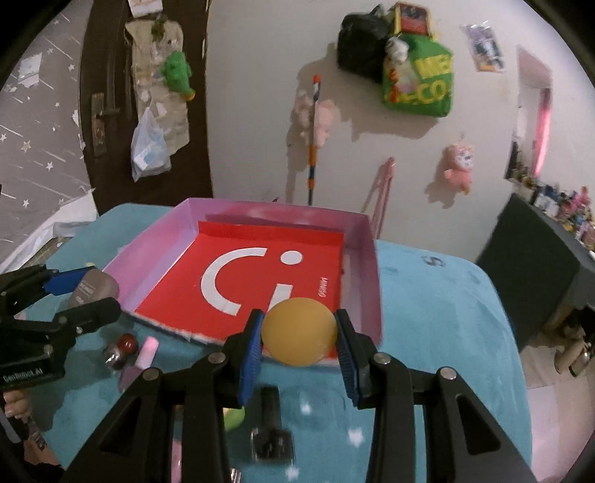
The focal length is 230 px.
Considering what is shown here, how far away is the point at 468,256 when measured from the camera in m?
1.156

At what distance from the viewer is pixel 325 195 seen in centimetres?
123.1

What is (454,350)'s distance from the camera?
0.700 feet

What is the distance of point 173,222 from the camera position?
13.23 inches

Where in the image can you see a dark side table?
(539, 279)

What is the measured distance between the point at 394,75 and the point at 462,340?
37.12 inches

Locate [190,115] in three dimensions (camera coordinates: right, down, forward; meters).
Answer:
(-0.594, -0.784, 0.968)

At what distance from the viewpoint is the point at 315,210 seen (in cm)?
34.3

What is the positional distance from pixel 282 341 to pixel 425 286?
28.7cm

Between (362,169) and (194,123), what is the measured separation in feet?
3.187

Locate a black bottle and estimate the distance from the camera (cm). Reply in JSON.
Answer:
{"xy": [272, 427], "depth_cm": 14.5}

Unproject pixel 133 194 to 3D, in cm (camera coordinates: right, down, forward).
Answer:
(-73.2, -28.2, 78.9)

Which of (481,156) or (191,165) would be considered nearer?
(481,156)

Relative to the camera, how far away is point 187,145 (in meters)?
1.050

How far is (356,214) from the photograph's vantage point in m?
0.334

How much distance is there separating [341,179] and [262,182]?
1.538 feet

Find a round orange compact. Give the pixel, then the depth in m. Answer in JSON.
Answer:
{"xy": [299, 331], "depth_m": 0.104}

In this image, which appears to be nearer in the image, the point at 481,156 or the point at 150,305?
the point at 150,305

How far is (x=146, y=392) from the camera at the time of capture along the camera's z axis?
0.051 meters

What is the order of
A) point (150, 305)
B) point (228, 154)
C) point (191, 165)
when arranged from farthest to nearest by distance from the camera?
point (228, 154) > point (191, 165) > point (150, 305)
